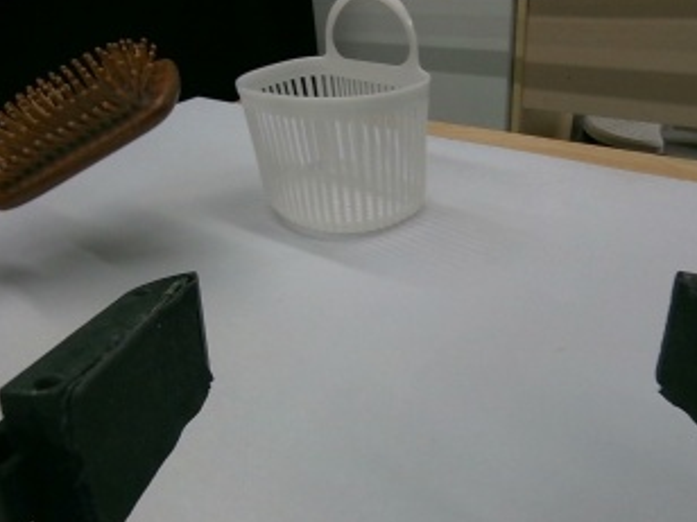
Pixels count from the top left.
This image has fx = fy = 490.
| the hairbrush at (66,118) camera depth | 11.8 in |
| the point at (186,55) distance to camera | 60.0 in |
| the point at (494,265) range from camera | 11.2 in |
